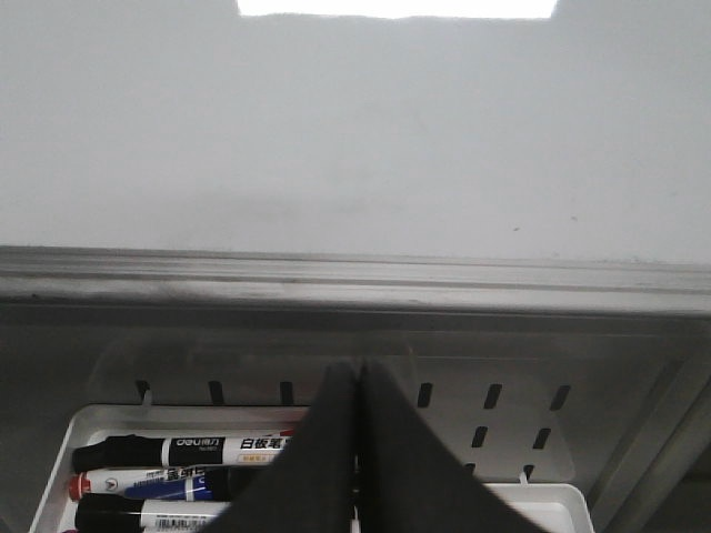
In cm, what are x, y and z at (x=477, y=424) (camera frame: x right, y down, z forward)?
(7.0, 10.2, 32.7)

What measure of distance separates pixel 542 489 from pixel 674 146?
25.4 centimetres

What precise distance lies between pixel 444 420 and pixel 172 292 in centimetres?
19.6

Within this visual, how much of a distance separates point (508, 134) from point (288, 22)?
0.092m

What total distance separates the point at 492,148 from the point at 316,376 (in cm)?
16.4

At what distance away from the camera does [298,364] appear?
0.958ft

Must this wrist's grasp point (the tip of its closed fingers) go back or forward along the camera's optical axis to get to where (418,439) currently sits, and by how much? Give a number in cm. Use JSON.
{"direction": "back", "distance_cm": 3.5}

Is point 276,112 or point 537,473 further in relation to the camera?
point 537,473

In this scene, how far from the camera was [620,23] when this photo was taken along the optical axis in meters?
0.208

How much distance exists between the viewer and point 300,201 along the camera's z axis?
0.648 feet

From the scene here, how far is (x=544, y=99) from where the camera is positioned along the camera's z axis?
0.204 meters

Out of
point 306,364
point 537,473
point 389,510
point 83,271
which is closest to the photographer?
point 389,510

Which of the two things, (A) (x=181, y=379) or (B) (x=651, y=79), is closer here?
(B) (x=651, y=79)

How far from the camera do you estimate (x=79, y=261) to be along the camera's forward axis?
19.3 centimetres

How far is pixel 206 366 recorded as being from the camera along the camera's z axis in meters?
0.291

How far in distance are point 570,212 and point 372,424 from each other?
14.2 centimetres

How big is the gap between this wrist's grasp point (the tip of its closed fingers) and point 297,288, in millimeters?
82

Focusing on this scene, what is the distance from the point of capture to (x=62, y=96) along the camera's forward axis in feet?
0.649

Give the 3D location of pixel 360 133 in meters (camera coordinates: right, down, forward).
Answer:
(0.000, -0.045, 0.201)

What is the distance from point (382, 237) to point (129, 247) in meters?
0.090

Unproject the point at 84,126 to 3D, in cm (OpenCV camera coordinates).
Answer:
(-9.9, -4.6, 19.7)

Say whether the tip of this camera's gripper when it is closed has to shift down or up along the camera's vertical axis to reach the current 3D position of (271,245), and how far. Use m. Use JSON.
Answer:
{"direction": "up", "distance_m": 0.035}

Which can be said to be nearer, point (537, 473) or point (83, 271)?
point (83, 271)

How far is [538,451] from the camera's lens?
1.132 feet

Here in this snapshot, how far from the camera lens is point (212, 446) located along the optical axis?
0.960ft

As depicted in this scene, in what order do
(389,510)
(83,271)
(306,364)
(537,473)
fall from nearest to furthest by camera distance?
(389,510) < (83,271) < (306,364) < (537,473)

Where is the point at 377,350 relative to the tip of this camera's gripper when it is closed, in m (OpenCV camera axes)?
(0.008, 0.017, 0.160)
